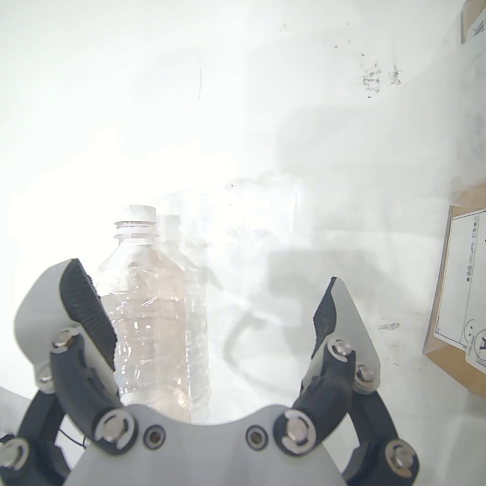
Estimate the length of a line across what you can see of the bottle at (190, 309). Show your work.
Actual size ≈ 16.2 cm
Endpoints: (173, 216), (208, 401)
Size in pixels = sqrt((208 - 173)^2 + (401 - 216)^2) = 188 px
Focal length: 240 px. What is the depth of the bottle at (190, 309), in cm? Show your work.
Distance from the camera = focal length * actual size / size in pixels = 240 * 16.2 / 188 = 20.7 cm
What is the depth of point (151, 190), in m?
0.202
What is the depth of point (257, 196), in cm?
17.9
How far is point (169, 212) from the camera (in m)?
0.199
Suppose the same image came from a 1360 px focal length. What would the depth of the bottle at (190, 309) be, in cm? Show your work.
Distance from the camera = focal length * actual size / size in pixels = 1360 * 16.2 / 188 = 117.2 cm
